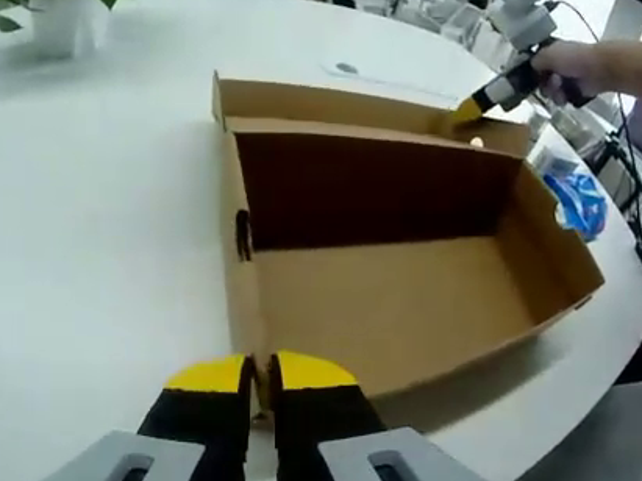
Q: How far is the white table near column 0, row 242 from where the picture was taken? Reply in plain English.
A: From the lens, the white table near column 0, row 242 is about 0.168 m away.
Q: Work out how far the surface at column 213, row 211 is from the camera's viewpoint. Reply in plain English.
A: The surface at column 213, row 211 sits 0.253 m from the camera.
Q: Quick one: depth of the surface at column 131, row 156? Reply in plain English.
A: The distance between the lens and the surface at column 131, row 156 is 0.262 m.
Q: From this vantage point, how far off is the surface at column 117, row 325? Reply in plain English.
A: The distance from the camera to the surface at column 117, row 325 is 0.175 m.
Q: What's the depth of the surface at column 14, row 172 in this frame? Reply in plain English.
A: Along the camera's viewing axis, the surface at column 14, row 172 is 0.208 m out.
Q: Is the surface at column 338, row 108 farther from the camera than the surface at column 285, row 224, or is it the other way around? Reply in plain English.
A: Between the surface at column 285, row 224 and the surface at column 338, row 108, the one that lies farther from the camera is the surface at column 338, row 108.
Q: Does the surface at column 89, row 28 lie beyond 0.6 m of the camera?
A: No.
